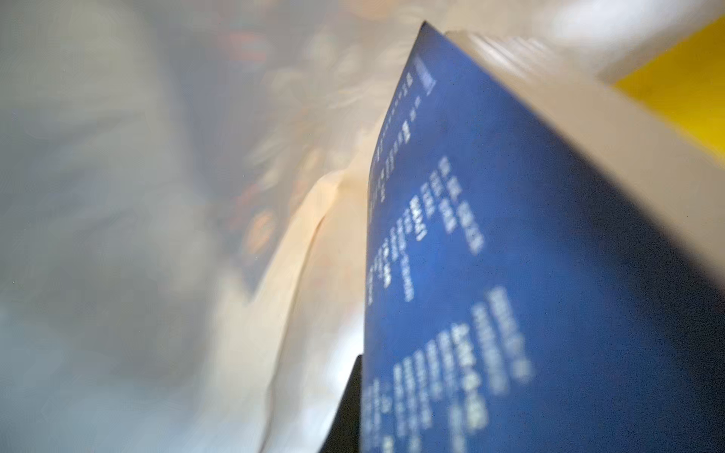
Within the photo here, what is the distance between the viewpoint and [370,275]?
3.22 inches

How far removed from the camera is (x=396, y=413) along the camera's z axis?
5.6cm

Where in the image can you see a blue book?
[509, 234]

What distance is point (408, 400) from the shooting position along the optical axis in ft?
0.18

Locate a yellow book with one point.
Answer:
(682, 79)

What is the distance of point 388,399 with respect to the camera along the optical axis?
59 mm

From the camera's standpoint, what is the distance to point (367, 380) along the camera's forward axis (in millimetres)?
67
